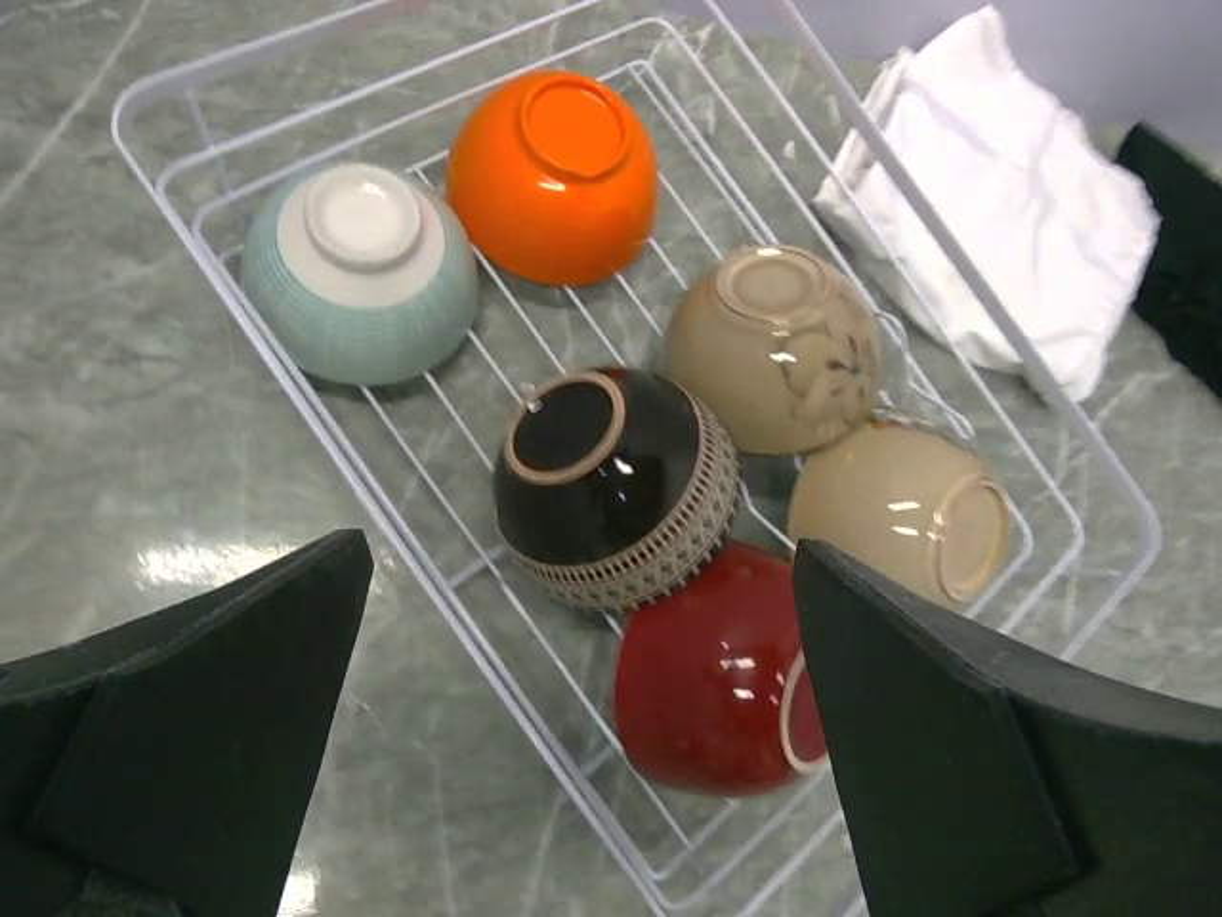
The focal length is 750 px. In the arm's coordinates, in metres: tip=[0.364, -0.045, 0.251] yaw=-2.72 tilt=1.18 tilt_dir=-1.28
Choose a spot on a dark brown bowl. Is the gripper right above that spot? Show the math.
Dark brown bowl: pixel (615, 488)
Going straight down, the gripper lands at: (446, 625)
Offset right in the image ≈ 0.047 m
Offset up in the image ≈ 0.046 m
Image right, in the arm's axes = (cos(yaw), sin(yaw)) = (cos(-2.72), sin(-2.72)) = (-0.912, -0.409)
Image up, in the arm's axes = (-sin(yaw), cos(yaw)) = (0.409, -0.912)
Move = offset right * image right + offset up * image up = 0.047 * (-0.912, -0.409) + 0.046 * (0.409, -0.912) = (-0.024, -0.061) m
Target = tip + move = (0.364, -0.045) + (-0.024, -0.061) = (0.340, -0.106) m
Distance to move = sqrt((-0.024)^2 + (-0.061)^2) = 0.066 m
Lined up (within 0.02 m)? 0.066 >= 0.02, so no
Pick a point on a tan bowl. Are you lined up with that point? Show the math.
Tan bowl: pixel (774, 344)
Going straight down, the gripper lands at: (446, 625)
Offset right in the image ≈ 0.120 m
Offset up in the image ≈ 0.117 m
Image right, in the arm's axes = (cos(yaw), sin(yaw)) = (cos(-2.72), sin(-2.72)) = (-0.912, -0.409)
Image up, in the arm's axes = (-sin(yaw), cos(yaw)) = (0.409, -0.912)
Move = offset right * image right + offset up * image up = 0.120 * (-0.912, -0.409) + 0.117 * (0.409, -0.912) = (-0.062, -0.156) m
Target = tip + move = (0.364, -0.045) + (-0.062, -0.156) = (0.302, -0.201) m
Distance to move = sqrt((-0.062)^2 + (-0.156)^2) = 0.168 m
Lined up (within 0.02 m)? 0.168 >= 0.02, so no
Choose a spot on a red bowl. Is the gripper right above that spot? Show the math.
Red bowl: pixel (716, 681)
Going straight down, the gripper lands at: (446, 625)
Offset right in the image ≈ 0.091 m
Offset up in the image ≈ -0.024 m
Image right, in the arm's axes = (cos(yaw), sin(yaw)) = (cos(-2.72), sin(-2.72)) = (-0.912, -0.409)
Image up, in the arm's axes = (-sin(yaw), cos(yaw)) = (0.409, -0.912)
Move = offset right * image right + offset up * image up = 0.091 * (-0.912, -0.409) + (-0.024) * (0.409, -0.912) = (-0.093, -0.015) m
Target = tip + move = (0.364, -0.045) + (-0.093, -0.015) = (0.271, -0.060) m
Distance to move = sqrt((-0.093)^2 + (-0.015)^2) = 0.094 m
Lined up (within 0.02 m)? 0.094 >= 0.02, so no
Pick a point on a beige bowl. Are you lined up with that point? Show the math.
Beige bowl: pixel (898, 509)
Going straight down, the gripper lands at: (446, 625)
Offset right in the image ≈ 0.182 m
Offset up in the image ≈ 0.050 m
Image right, in the arm's axes = (cos(yaw), sin(yaw)) = (cos(-2.72), sin(-2.72)) = (-0.912, -0.409)
Image up, in the arm's axes = (-sin(yaw), cos(yaw)) = (0.409, -0.912)
Move = offset right * image right + offset up * image up = 0.182 * (-0.912, -0.409) + 0.050 * (0.409, -0.912) = (-0.146, -0.120) m
Target = tip + move = (0.364, -0.045) + (-0.146, -0.120) = (0.218, -0.165) m
Distance to move = sqrt((-0.146)^2 + (-0.120)^2) = 0.189 m
Lined up (within 0.02 m)? 0.189 >= 0.02, so no
